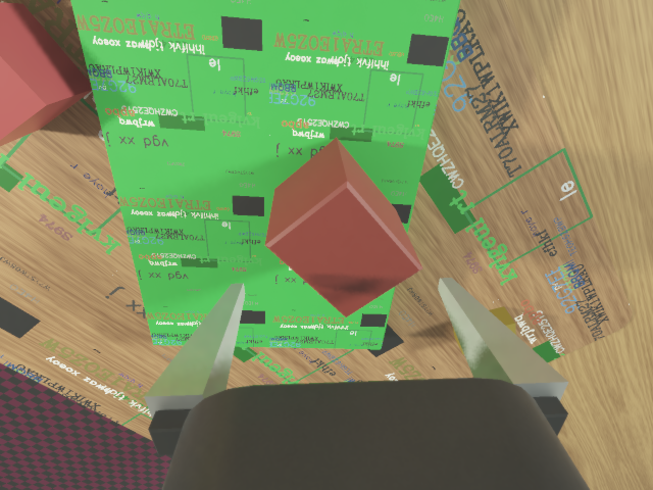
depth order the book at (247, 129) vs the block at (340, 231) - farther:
book
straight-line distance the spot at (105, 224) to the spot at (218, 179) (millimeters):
99
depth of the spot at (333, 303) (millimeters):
169
